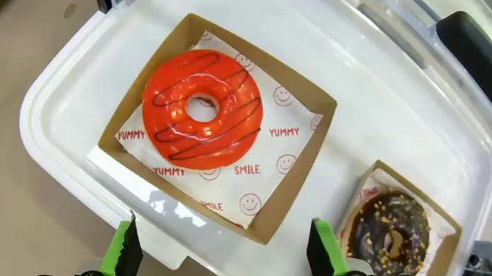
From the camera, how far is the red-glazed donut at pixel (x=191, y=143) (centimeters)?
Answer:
Close to 21.6 centimeters.
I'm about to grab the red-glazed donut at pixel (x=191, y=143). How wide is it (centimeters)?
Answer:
It's about 8.7 centimeters across.
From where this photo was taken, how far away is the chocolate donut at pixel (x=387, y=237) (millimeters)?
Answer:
231 millimeters from the camera.
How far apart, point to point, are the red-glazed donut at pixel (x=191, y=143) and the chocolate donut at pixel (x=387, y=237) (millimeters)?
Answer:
About 183 millimeters apart.
